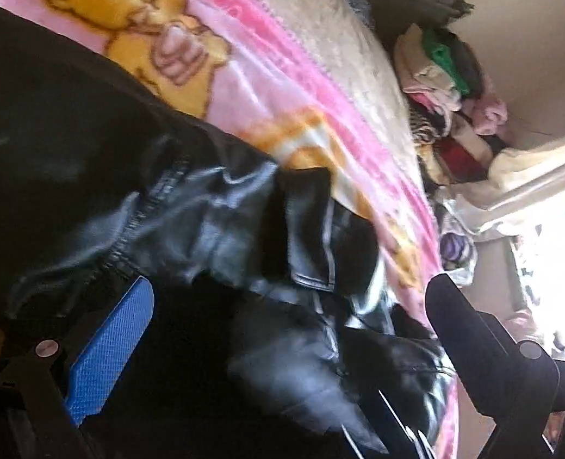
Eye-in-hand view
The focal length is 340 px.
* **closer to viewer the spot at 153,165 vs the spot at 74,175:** The spot at 74,175
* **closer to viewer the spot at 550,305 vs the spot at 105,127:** The spot at 105,127
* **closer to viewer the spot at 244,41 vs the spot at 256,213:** The spot at 256,213
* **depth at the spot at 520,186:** 1591 millimetres
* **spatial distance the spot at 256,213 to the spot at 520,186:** 1945 millimetres
